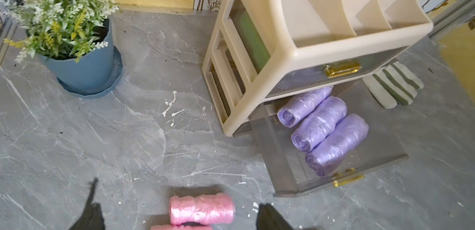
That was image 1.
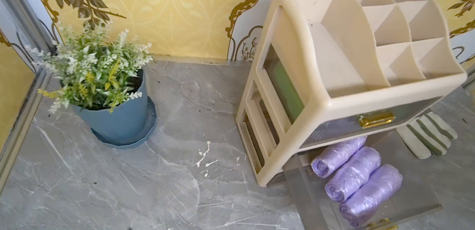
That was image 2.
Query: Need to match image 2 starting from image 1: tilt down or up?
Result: up
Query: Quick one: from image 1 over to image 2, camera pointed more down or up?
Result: up
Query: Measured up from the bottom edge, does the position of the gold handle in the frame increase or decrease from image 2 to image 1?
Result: increase
